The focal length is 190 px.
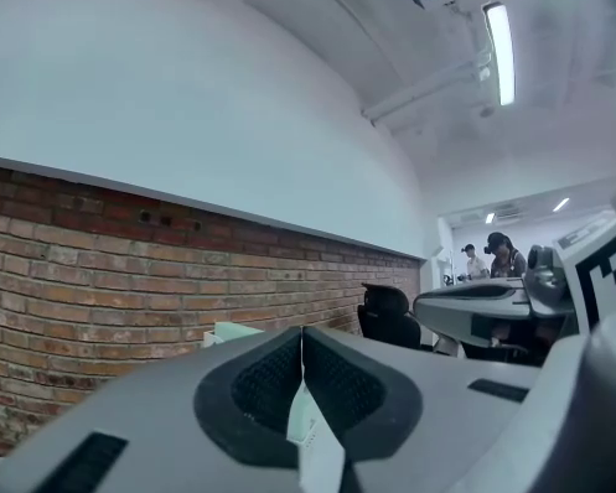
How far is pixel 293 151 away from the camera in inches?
33.74

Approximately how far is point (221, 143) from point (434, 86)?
189.5 centimetres

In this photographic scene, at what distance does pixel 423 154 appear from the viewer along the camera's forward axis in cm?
273.5

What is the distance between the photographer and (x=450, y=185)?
2568 mm

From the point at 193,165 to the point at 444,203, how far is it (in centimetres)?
337.1

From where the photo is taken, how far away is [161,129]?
43.6cm

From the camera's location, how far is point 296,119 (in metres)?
0.905

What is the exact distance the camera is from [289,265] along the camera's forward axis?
3.076 feet

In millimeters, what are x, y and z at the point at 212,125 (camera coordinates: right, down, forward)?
(-353, -450, 567)

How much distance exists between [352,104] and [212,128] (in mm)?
1545

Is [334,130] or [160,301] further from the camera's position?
[334,130]

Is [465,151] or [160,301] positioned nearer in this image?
[160,301]

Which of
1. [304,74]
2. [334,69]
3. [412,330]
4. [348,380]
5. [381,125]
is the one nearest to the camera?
[348,380]

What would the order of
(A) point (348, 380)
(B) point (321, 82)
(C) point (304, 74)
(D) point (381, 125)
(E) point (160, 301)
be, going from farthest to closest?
(D) point (381, 125) → (B) point (321, 82) → (C) point (304, 74) → (E) point (160, 301) → (A) point (348, 380)

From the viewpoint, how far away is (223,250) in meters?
0.707

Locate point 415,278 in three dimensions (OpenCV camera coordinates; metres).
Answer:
(1.593, 0.476, 2.552)

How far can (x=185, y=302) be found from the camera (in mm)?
580

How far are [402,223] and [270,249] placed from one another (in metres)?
1.628

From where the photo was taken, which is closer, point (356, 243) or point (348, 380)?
point (348, 380)

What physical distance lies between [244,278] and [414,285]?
2526 millimetres

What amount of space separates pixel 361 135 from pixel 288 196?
1187mm

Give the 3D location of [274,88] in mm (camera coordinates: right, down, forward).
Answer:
(-175, -859, 812)

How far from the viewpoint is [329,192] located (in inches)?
40.24
